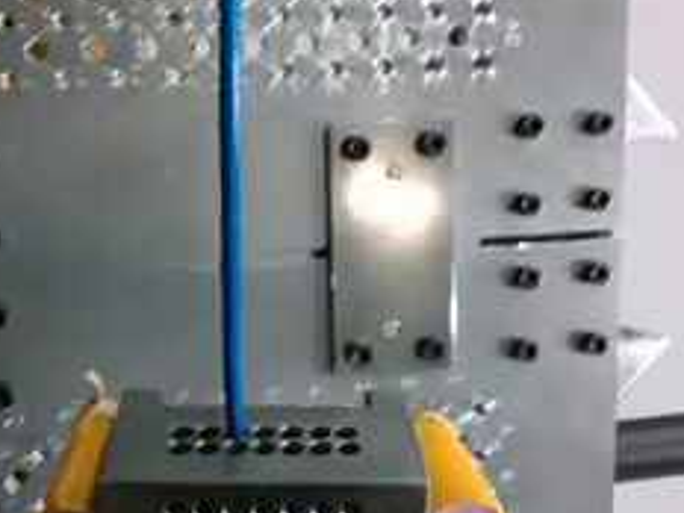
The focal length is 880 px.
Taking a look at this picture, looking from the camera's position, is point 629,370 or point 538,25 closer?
point 538,25

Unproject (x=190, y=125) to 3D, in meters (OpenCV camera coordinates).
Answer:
(-0.057, -0.050, 0.334)

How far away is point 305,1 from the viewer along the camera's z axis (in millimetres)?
342

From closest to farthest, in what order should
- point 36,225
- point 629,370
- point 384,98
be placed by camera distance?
1. point 36,225
2. point 384,98
3. point 629,370

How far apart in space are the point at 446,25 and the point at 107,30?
13.0 centimetres

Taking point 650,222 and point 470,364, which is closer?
point 470,364

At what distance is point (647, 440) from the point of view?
44.0cm

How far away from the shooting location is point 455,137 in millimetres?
363

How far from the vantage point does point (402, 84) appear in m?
0.355

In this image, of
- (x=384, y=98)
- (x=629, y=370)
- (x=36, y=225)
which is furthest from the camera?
(x=629, y=370)

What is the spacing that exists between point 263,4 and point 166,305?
0.119m

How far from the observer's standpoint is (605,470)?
1.298ft

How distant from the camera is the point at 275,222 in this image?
0.347 meters

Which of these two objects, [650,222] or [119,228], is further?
[650,222]

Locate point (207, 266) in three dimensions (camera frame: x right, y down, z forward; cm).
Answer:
(-5.2, 0.4, 34.2)

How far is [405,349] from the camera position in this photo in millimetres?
361

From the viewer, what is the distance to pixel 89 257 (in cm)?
33.0

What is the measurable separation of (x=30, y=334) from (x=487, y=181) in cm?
19.1

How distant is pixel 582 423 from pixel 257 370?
0.144 m

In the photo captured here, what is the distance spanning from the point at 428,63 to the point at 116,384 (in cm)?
17.5

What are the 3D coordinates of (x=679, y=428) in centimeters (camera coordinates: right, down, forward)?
(16.2, 8.4, 44.6)

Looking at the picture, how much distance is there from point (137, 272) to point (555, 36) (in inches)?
7.47

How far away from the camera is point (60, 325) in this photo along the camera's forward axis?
1.080 ft
